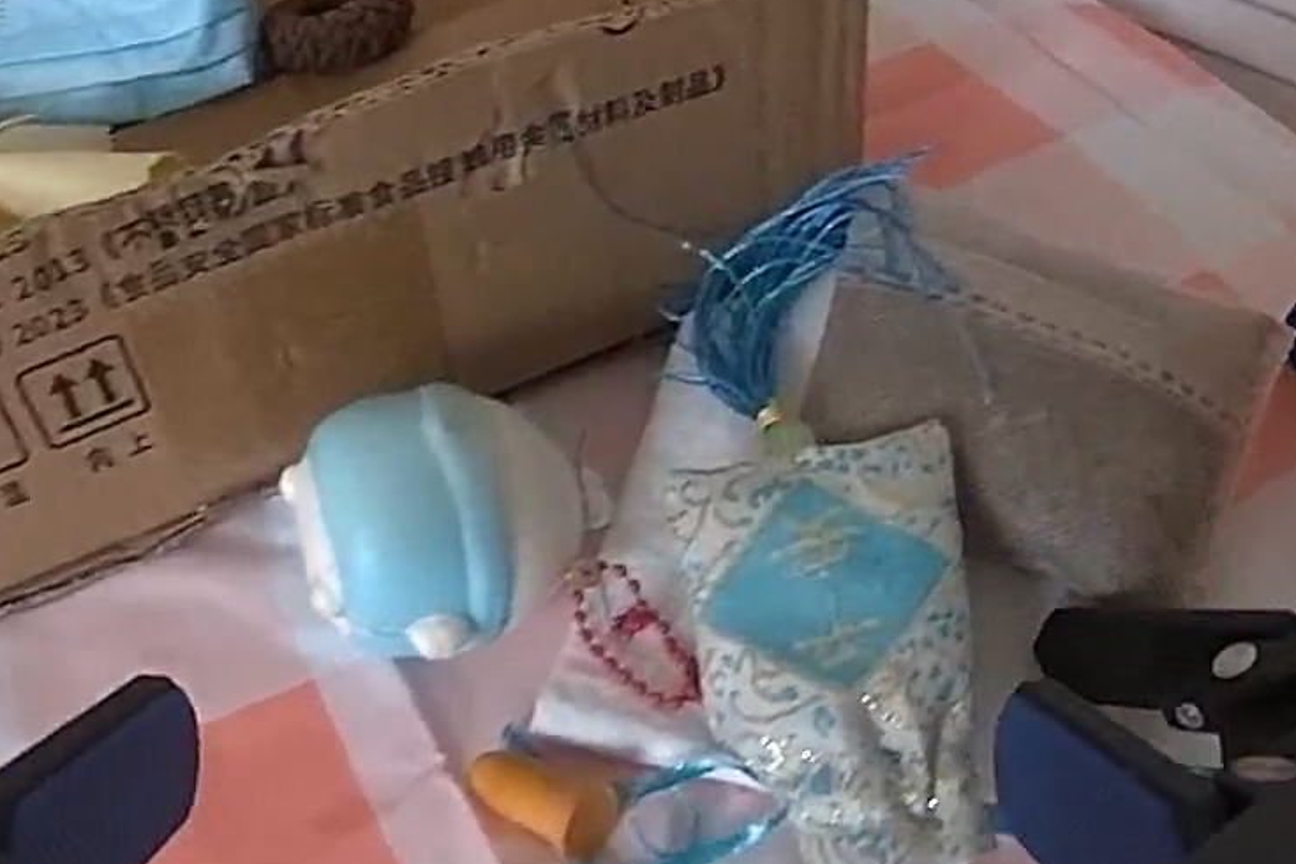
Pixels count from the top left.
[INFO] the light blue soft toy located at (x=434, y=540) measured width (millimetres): 48
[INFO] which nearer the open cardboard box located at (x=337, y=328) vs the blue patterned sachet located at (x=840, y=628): blue patterned sachet
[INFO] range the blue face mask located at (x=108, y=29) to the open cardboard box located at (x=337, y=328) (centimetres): 14.5
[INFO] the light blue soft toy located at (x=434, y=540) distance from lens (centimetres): 20.5
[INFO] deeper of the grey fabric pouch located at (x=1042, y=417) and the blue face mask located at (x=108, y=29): blue face mask
